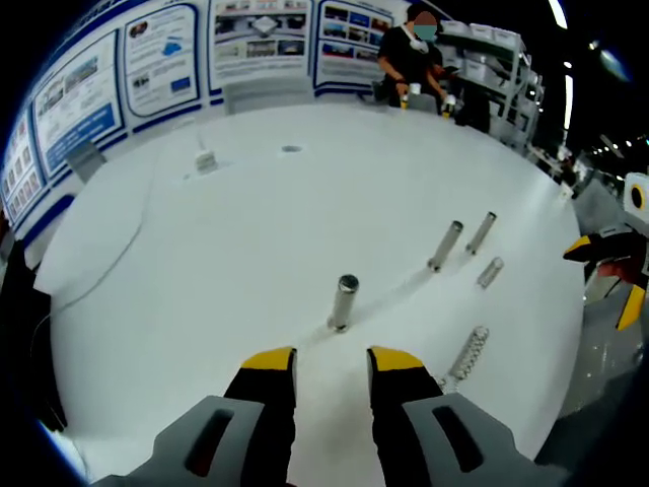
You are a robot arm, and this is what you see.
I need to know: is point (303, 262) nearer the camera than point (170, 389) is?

no

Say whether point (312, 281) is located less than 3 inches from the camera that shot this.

no

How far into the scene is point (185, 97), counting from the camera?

about 46.6 inches

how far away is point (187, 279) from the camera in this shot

about 6.8 inches

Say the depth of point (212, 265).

about 7.4 inches

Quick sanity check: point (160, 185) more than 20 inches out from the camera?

no

